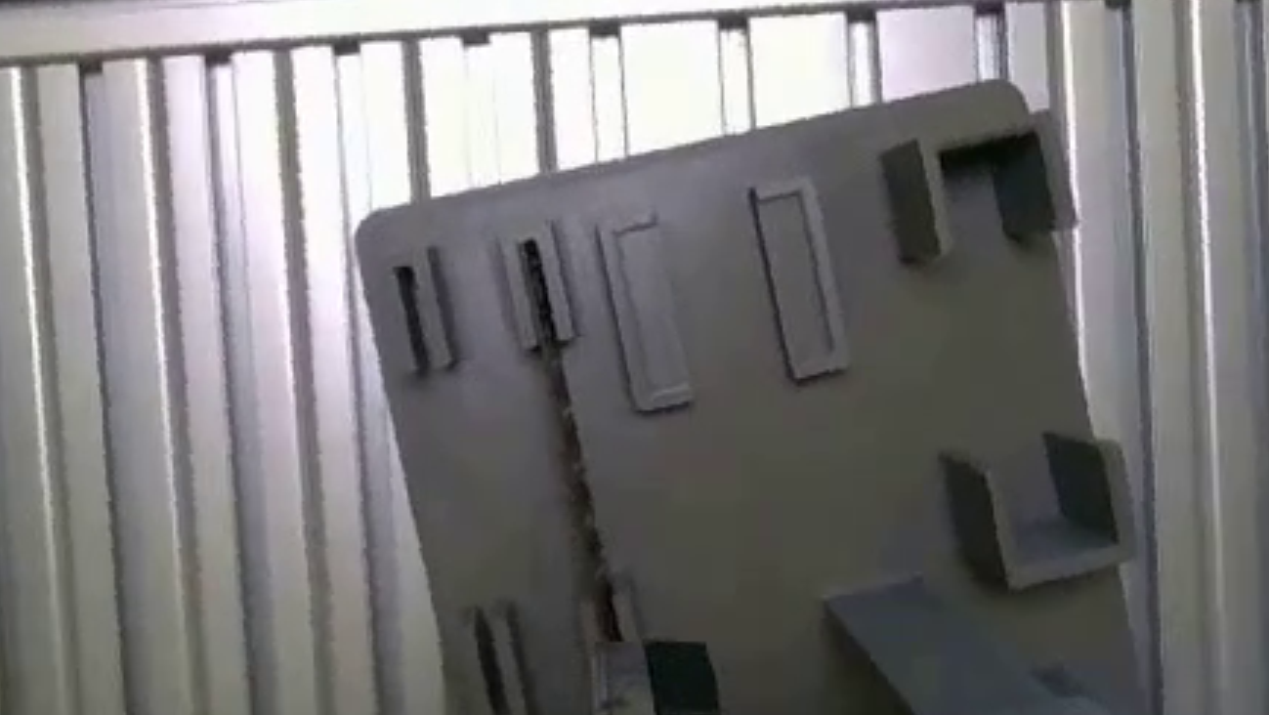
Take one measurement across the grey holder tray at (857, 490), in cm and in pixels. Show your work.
Physical size ~ 19.7 cm
Edges: (432, 585), (1106, 444)
Size in the image = sqrt((1106 - 432)**2 + (585 - 444)**2) = 689 px
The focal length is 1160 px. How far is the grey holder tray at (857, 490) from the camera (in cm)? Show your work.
Distance from the camera = focal length * physical size / size in the image = 1160 * 19.7 / 689 = 33.2 cm
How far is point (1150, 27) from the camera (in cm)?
35.3
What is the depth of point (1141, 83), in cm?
35.3
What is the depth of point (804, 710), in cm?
35.3
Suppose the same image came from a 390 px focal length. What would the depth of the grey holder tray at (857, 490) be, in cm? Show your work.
Distance from the camera = focal length * physical size / size in the image = 390 * 19.7 / 689 = 11.2 cm
